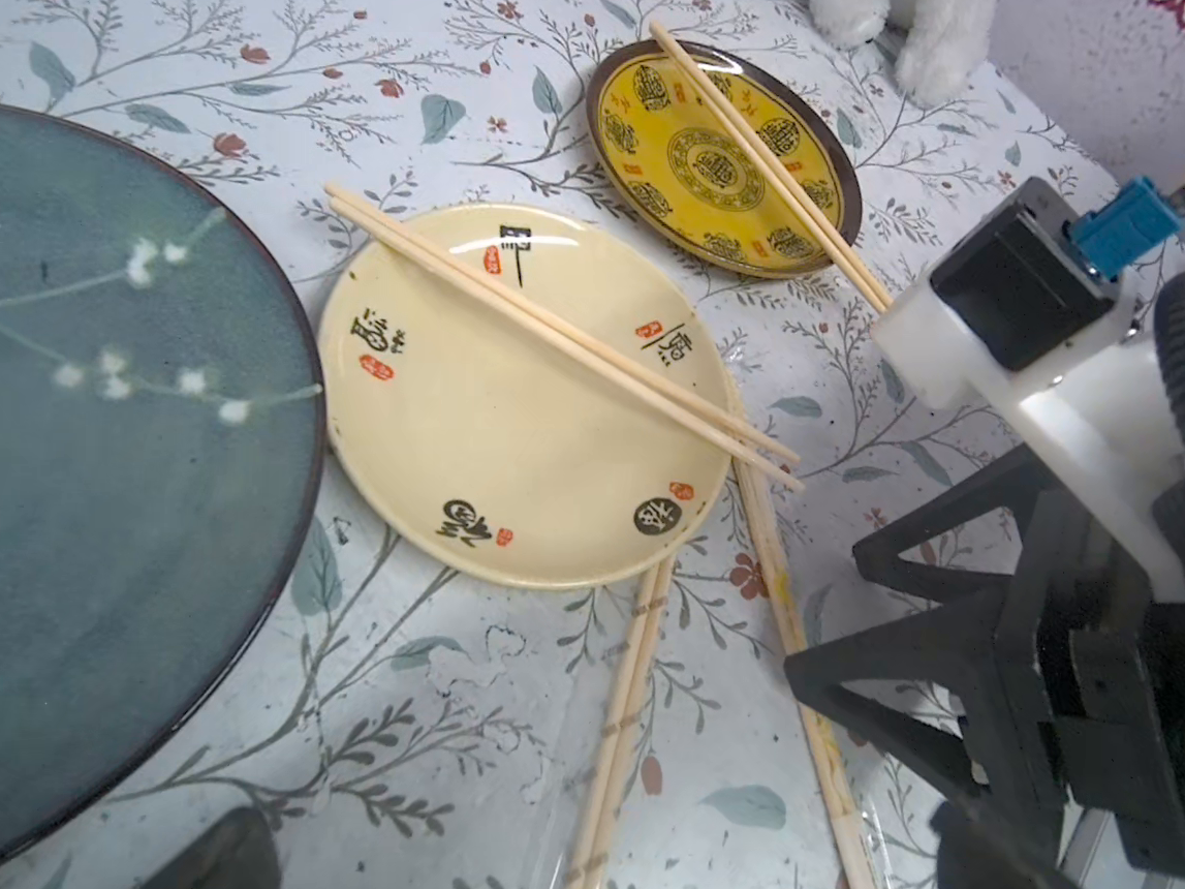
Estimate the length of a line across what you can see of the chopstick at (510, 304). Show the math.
Real size ≈ 17.7 cm
Edge pixels: (329, 197), (753, 447)
Size in pixels = √((753 - 329)² + (447 - 197)²) = 492 px
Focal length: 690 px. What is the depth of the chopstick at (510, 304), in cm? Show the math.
Distance from the camera = focal length × real size / size in pixels = 690 × 17.7 / 492 = 24.8 cm
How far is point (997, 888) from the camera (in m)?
0.08
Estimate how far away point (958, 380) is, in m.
0.16
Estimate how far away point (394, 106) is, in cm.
30.7
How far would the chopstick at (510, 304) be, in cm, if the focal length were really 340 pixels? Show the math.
Distance from the camera = focal length × real size / size in pixels = 340 × 17.7 / 492 = 12.2 cm
